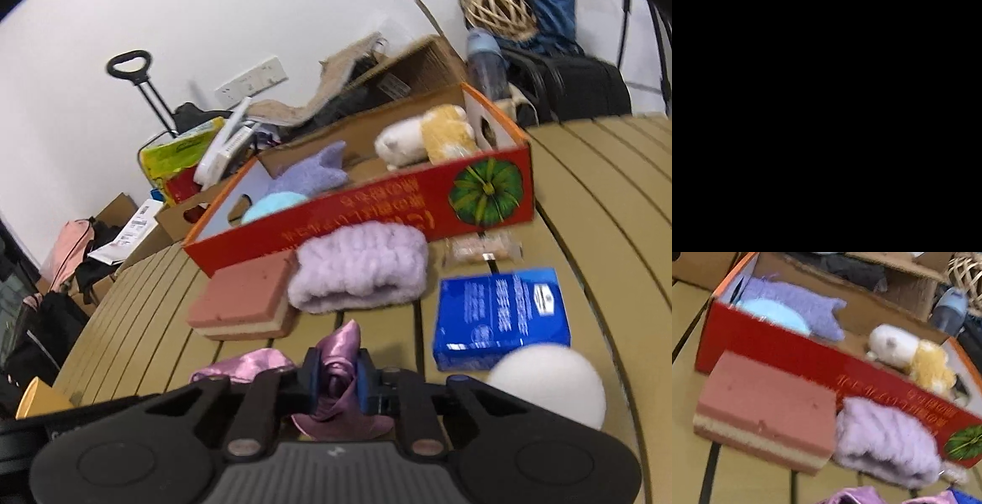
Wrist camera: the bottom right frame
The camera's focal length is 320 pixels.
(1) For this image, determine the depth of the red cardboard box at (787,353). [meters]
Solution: 0.26
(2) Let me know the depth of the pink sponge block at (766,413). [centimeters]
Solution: 22
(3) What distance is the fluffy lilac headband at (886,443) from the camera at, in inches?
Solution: 10
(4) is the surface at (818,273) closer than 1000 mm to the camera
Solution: Yes
